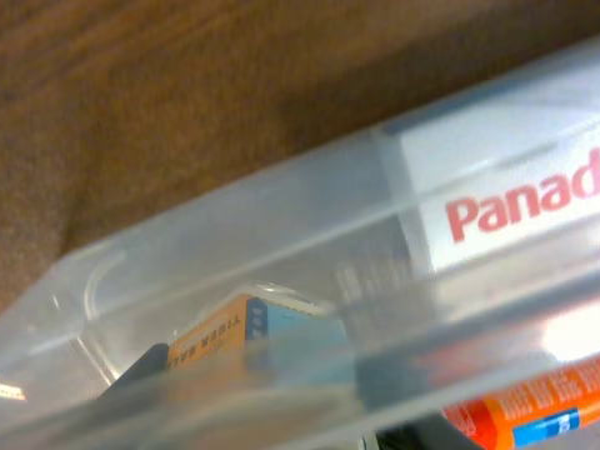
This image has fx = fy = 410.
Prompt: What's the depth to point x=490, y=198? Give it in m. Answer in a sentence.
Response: The distance between the camera and point x=490, y=198 comes out to 0.104 m.

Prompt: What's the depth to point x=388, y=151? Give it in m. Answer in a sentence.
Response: The distance between the camera and point x=388, y=151 comes out to 0.103 m.

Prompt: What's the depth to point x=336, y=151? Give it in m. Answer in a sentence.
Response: The distance between the camera and point x=336, y=151 comes out to 0.122 m.

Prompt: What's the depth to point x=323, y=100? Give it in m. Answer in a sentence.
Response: The distance between the camera and point x=323, y=100 comes out to 0.117 m.

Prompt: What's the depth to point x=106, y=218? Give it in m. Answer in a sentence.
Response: The distance between the camera and point x=106, y=218 comes out to 0.121 m.

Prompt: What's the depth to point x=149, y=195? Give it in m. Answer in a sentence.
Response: The distance between the camera and point x=149, y=195 comes out to 0.120 m.

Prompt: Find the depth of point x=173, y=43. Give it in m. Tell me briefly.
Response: The z-distance from the camera to point x=173, y=43 is 0.107 m.

